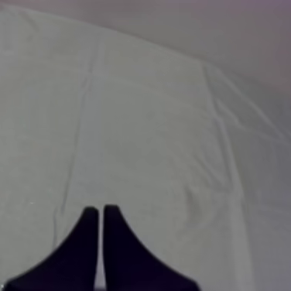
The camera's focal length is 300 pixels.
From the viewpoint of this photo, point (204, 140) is 44.1 cm away.
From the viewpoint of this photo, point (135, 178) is 34.6 cm away.
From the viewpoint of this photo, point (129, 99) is 45.0 cm away.
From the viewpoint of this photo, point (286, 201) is 40.9 cm away.
